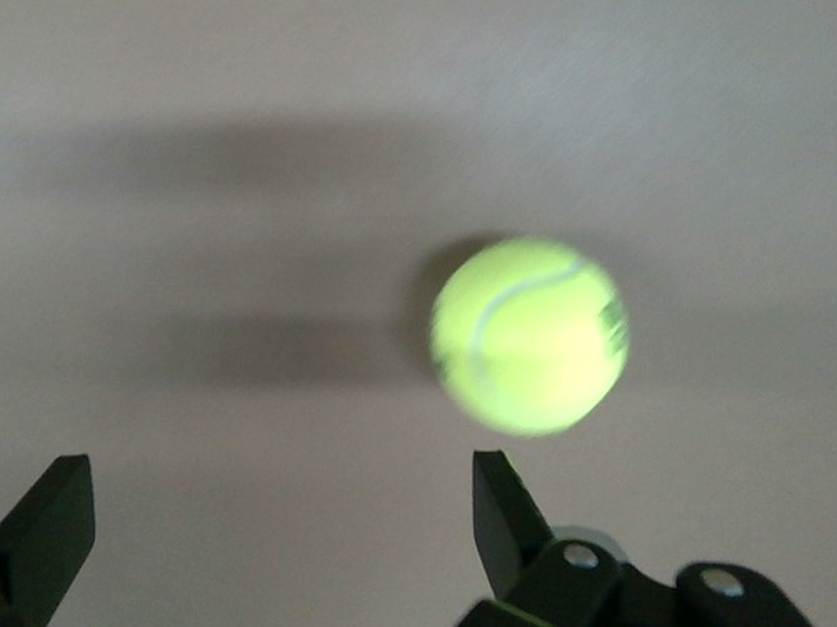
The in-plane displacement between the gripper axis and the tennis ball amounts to 8.0 centimetres right and 1.9 centimetres up.
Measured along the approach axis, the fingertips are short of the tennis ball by 5.7 centimetres.
